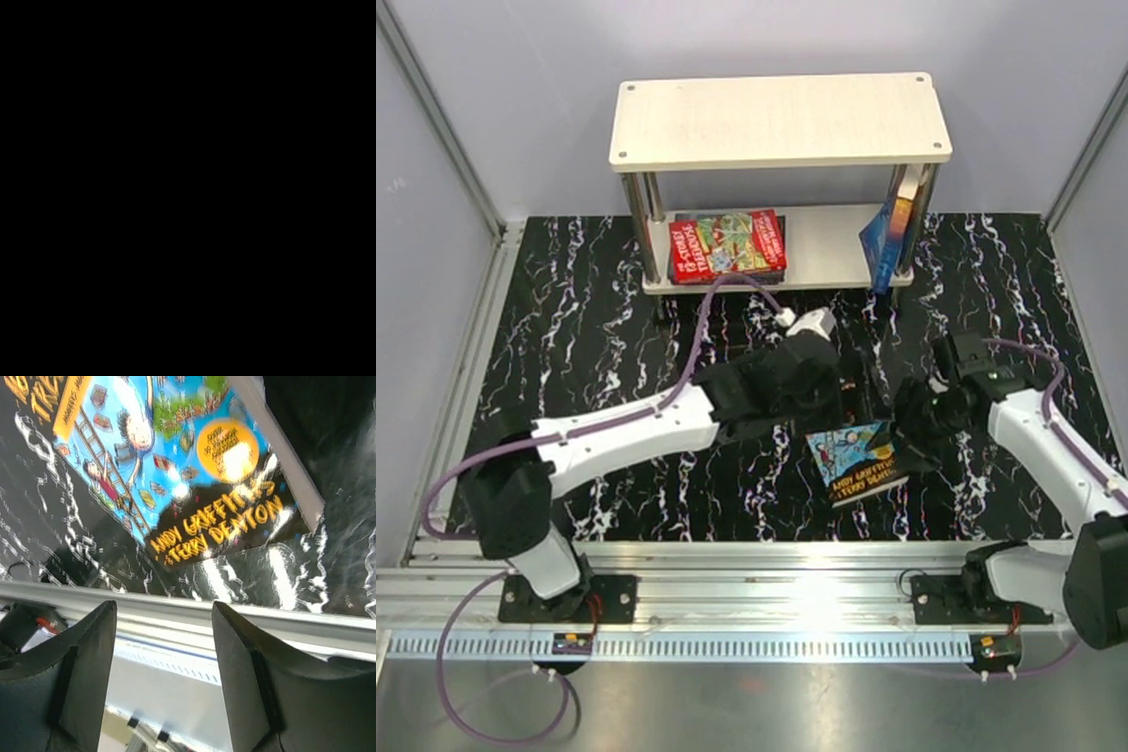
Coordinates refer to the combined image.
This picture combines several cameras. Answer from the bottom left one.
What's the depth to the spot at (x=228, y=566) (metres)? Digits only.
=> 0.248
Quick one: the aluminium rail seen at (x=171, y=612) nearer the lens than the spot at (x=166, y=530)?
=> No
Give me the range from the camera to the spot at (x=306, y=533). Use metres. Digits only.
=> 0.177
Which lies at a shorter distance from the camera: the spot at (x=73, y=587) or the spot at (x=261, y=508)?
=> spot at (x=261, y=508)
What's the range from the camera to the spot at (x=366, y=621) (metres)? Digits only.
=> 0.227
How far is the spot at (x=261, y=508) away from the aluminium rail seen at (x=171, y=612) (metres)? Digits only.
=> 0.195
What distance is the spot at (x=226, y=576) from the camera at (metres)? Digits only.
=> 0.257
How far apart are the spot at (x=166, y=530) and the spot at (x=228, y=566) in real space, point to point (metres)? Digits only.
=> 0.061
